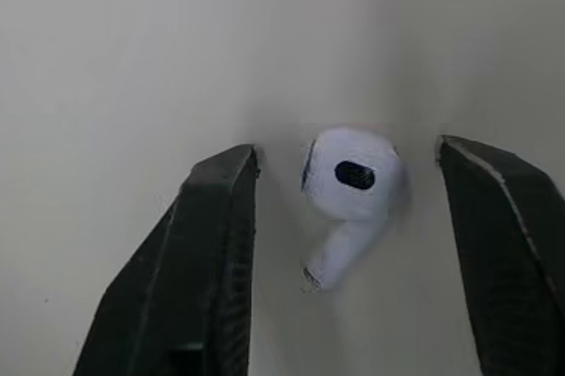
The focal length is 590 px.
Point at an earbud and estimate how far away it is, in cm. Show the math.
Pixel: (346, 190)
Edge pixels: (352, 129), (352, 266)
Size in pixels = 266 - 129 = 137 px
Physical size ≈ 2.4 cm
Depth = focal length · physical size / size in pixels = 590 · 2.4 / 137 = 10.3 cm
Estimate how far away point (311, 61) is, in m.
0.10
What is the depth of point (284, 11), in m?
0.10
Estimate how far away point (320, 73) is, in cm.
9.9
